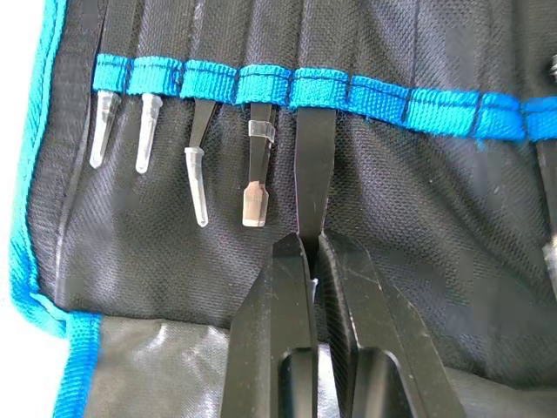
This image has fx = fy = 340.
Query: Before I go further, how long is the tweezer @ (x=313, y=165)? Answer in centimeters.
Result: 4.5cm.
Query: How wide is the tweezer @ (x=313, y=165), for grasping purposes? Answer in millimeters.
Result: 10mm.
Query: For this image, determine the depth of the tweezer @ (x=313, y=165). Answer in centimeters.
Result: 10.3cm.
